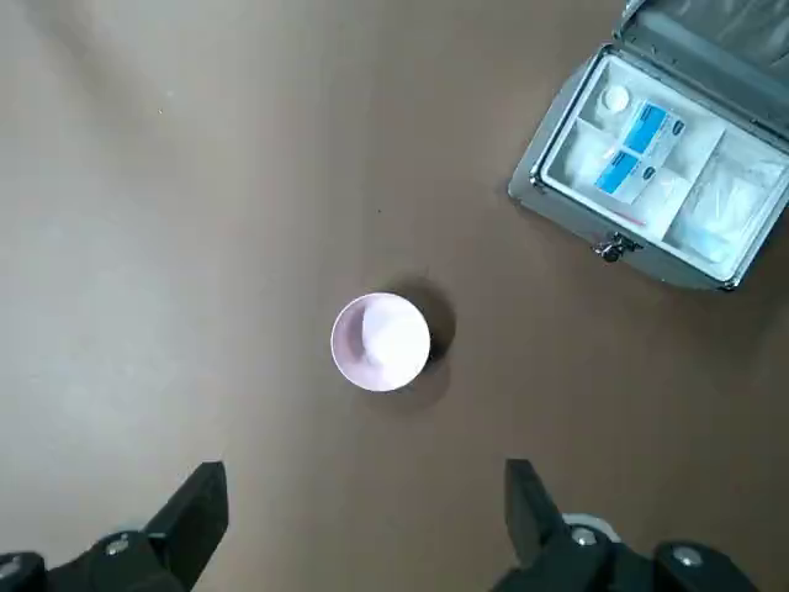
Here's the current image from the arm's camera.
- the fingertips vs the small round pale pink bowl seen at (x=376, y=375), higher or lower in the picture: Lower.
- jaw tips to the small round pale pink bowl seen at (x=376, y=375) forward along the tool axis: 43.9 centimetres.
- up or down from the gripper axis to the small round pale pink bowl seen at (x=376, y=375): Down.
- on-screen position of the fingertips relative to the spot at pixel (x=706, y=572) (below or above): Above.
